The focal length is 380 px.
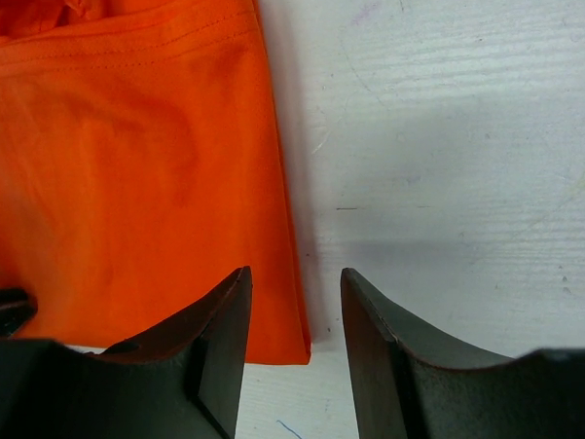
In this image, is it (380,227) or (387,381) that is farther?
(380,227)

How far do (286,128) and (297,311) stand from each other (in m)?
0.091

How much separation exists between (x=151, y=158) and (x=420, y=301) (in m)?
0.154

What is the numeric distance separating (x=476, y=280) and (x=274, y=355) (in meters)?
0.110

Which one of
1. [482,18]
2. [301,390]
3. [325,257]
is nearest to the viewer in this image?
[482,18]

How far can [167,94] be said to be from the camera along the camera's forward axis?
19.0 centimetres

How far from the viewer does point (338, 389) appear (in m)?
0.208

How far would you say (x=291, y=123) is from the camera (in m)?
0.179

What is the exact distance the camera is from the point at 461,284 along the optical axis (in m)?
0.170

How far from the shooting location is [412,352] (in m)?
0.066

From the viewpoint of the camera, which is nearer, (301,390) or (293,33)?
(293,33)

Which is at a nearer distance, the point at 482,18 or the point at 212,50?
the point at 482,18

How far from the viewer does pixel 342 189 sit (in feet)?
0.587

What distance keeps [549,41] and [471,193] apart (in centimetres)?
6.1

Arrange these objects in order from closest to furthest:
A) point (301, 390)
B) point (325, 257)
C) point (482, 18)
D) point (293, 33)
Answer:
point (482, 18) → point (293, 33) → point (325, 257) → point (301, 390)

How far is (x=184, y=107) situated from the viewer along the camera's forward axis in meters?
0.188

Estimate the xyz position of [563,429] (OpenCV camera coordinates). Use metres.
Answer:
(0.022, 0.017, 0.030)

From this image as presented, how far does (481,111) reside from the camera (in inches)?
5.96

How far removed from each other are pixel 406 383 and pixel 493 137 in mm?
127

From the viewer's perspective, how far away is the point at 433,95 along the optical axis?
15.6 centimetres

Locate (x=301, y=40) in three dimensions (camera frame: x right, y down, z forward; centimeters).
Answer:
(0.4, -7.8, 16.9)

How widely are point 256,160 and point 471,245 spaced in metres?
0.103

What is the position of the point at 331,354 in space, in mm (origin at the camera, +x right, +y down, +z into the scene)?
(21, 73, 203)
